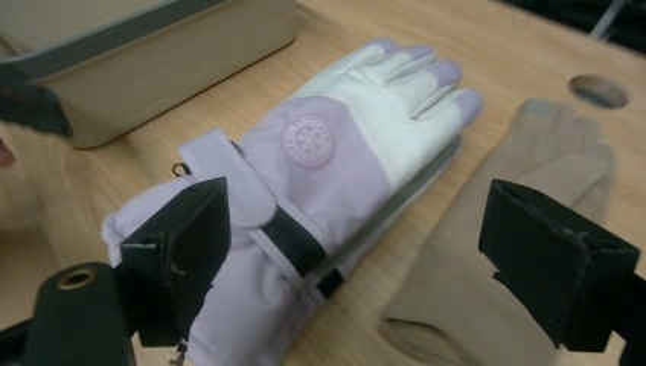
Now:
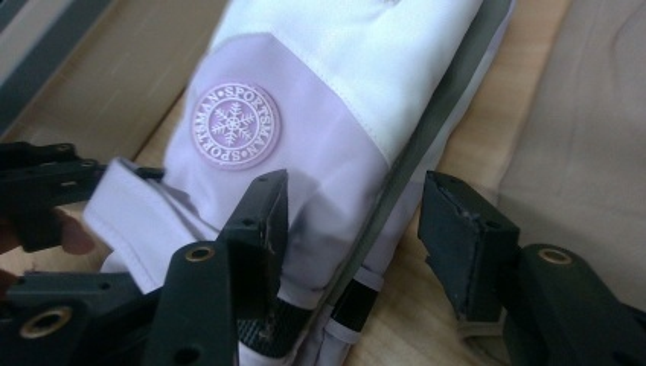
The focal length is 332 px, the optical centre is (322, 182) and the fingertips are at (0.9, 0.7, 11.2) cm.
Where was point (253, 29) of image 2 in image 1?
[337, 99]
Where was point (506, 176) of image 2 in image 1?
[429, 240]
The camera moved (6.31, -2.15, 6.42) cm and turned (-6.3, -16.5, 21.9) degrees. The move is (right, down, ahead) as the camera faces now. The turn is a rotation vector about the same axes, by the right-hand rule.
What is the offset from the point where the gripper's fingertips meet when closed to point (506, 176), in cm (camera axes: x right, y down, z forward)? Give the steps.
Match in image 1: (429, 240)
Lens distortion: small
With the camera's turn undone = (429, 240) rotated by (6.3, 16.5, -21.9) degrees = (555, 139)
Disparity in x = 555 - 506 = 49 px
Pixels from centre = 555 - 322 = 233 px
Depth = (focal length * move right - pixels from centre * move ahead) / disparity = (332 * 6.31 - 233 * 6.42) / 49 = (2094.92 - 1495.86) / 49 = 599.06 / 49 = 12.2 cm
Right of the camera = (x - centre x) * depth / focal length = (506 - 322) * 12.2 / 332 = 6.8 cm
Down from the camera = (y - centre y) * depth / focal length = (176 - 182) * 12.2 / 332 = -0.2 cm
From the fingertips = (right, down, depth) - fingertips = (6.8, -0.2, 12.2) - (0.9, 0.7, 11.2) = (5.9, -0.9, 1.0) cm
Is that point where the fingertips would close? no
